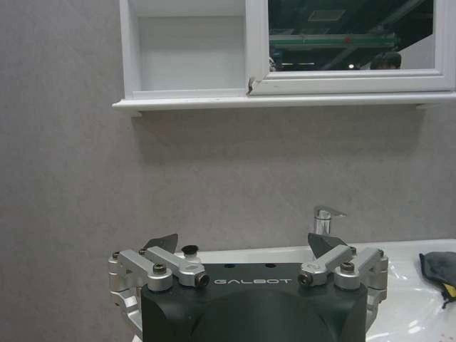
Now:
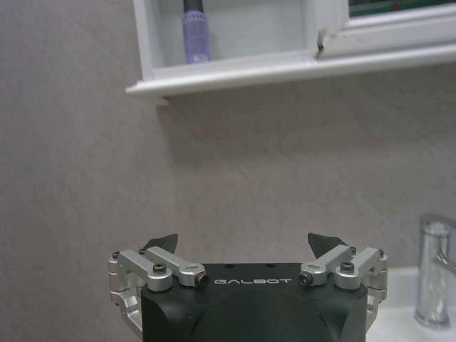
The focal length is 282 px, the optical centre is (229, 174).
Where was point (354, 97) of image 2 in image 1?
[277, 122]
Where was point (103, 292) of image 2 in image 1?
[76, 263]
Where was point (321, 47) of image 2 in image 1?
[251, 88]
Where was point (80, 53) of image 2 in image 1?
[72, 70]
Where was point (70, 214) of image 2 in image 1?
[53, 197]
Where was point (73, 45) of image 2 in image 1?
[66, 64]
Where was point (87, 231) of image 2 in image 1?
[66, 213]
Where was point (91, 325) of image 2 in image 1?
[64, 291]
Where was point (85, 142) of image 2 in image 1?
[71, 140]
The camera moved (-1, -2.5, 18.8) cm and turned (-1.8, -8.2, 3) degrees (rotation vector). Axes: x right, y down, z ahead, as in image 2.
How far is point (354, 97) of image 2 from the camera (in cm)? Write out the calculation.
Match in image 1: (277, 122)
Lens distortion: small
Corrected for the turn = (277, 122) rotated by (1.8, 8.2, -3) degrees = (317, 107)
Parallax in x = 317 - 354 = -37 px
Pixels from centre = 317 - 229 = 88 px
Depth = (focal length × move right - pixels from centre × move ahead) / parallax = (282 × (-1) - 88 × 18.8) / (-37) = (-282 - 1654.4) / (-37) = -1936.4 / (-37) = 52.3 cm
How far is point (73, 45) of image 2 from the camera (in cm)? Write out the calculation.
Match in image 1: (66, 64)
Lens distortion: small
Corrected for the turn = (66, 64) rotated by (1.8, 8.2, -3) degrees = (109, 69)
Parallax in x = 109 - 73 = 36 px
Pixels from centre = 109 - 229 = -120 px
Depth = (focal length × move right - pixels from centre × move ahead) / parallax = (282 × (-1) - (-120) × 18.8) / 36 = (-282 - (-2256)) / 36 = 1974 / 36 = 54.8 cm
